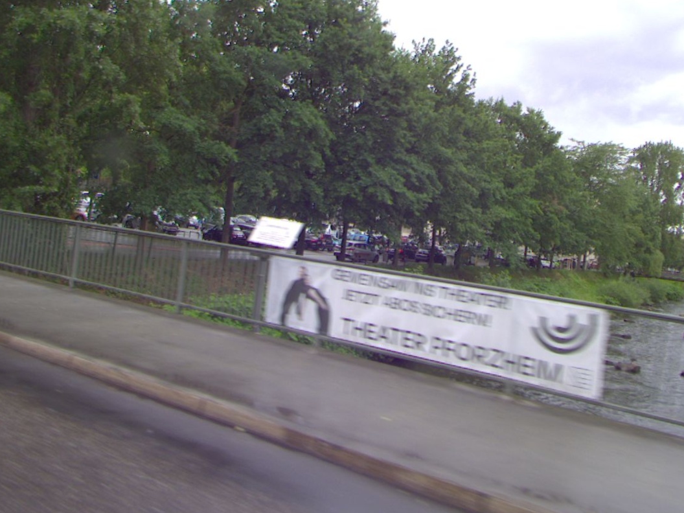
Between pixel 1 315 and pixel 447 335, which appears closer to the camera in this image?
pixel 447 335

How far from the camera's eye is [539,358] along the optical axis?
6.02 meters

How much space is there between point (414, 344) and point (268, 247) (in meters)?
2.74

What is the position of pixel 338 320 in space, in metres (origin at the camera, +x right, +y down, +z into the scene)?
(-0.02, 0.70, 7.33)

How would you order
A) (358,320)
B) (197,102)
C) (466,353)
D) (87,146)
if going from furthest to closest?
(197,102), (87,146), (358,320), (466,353)

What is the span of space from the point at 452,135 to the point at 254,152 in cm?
1469

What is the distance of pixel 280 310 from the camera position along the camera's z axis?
786 centimetres

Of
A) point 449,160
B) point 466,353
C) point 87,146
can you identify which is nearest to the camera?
point 466,353

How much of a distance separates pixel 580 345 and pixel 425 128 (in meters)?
29.1

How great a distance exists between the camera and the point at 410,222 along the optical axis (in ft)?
137

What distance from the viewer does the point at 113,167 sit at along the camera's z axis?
26964 millimetres

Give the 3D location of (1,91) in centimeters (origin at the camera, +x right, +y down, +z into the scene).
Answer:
(-934, -439, 1799)

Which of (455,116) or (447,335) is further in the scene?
(455,116)

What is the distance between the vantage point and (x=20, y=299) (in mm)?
8826

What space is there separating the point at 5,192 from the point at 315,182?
1422cm

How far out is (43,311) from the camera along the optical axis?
8.16 meters

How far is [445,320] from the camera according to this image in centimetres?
659

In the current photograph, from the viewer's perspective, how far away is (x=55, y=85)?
1915 centimetres

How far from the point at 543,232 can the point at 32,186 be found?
50934mm

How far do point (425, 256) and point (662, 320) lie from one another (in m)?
51.2

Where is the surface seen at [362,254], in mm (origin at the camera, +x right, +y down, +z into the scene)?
(1402, -111, 41411)

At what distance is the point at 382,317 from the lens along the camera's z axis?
698cm

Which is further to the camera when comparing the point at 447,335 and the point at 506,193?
the point at 506,193
